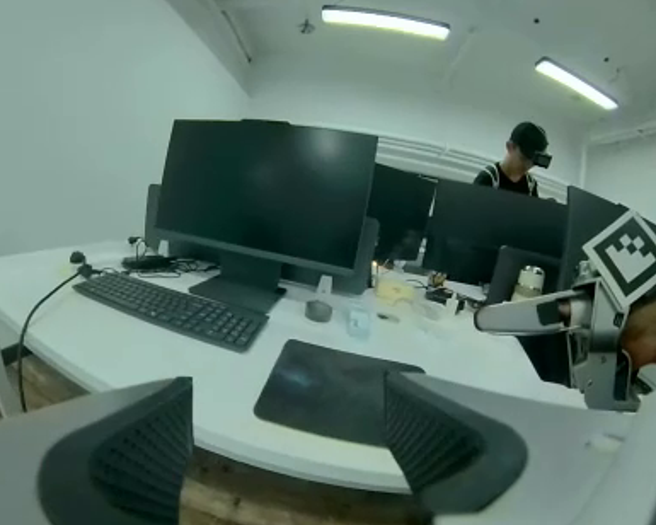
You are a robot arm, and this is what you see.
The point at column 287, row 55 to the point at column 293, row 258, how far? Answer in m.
~4.060 metres

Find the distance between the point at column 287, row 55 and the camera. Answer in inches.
Estimated at 124.5 inches.

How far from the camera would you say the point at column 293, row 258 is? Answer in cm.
Estimated at 57.8 centimetres.

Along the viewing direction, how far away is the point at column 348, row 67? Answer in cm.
309.7 centimetres from the camera.

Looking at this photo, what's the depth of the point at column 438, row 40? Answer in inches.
Approximately 96.3 inches.

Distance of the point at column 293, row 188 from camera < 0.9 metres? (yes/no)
Yes

